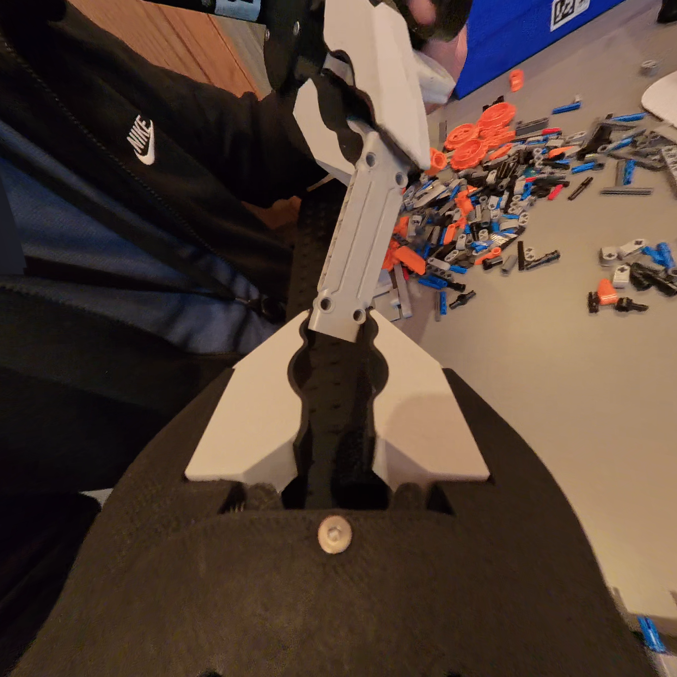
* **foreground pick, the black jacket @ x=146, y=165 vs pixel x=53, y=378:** Pixel x=53, y=378.
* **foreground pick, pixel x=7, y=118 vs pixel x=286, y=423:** Pixel x=286, y=423.
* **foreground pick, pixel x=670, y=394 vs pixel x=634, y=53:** Pixel x=670, y=394.
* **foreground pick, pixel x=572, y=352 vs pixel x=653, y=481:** Pixel x=653, y=481.
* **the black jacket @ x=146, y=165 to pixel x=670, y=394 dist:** 0.445 meters.
